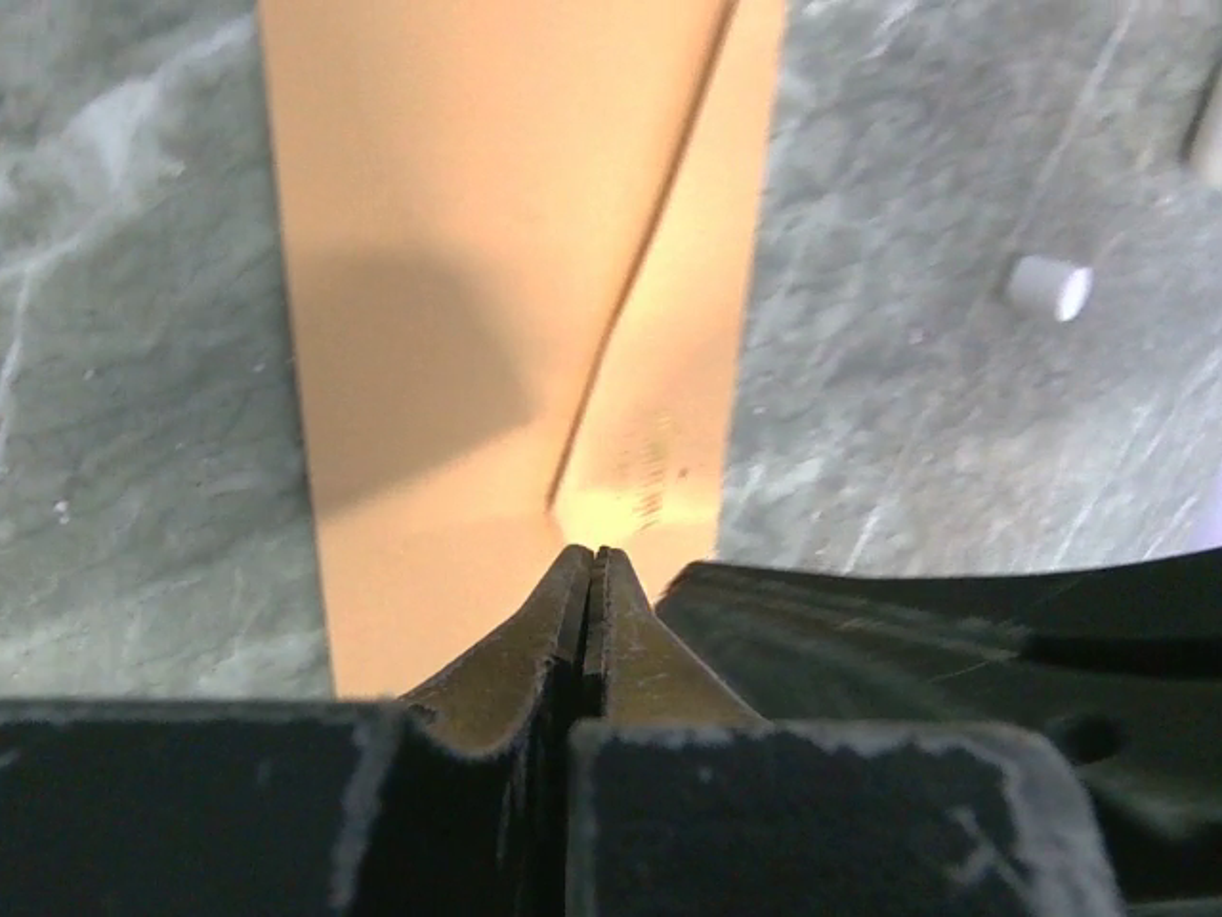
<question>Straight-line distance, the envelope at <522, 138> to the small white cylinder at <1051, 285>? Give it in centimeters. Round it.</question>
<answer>22 cm</answer>
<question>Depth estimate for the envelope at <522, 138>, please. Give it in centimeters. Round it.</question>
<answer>16 cm</answer>
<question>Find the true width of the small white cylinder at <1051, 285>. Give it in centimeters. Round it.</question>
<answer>3 cm</answer>
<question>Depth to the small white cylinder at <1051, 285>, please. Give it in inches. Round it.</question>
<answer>12 in</answer>
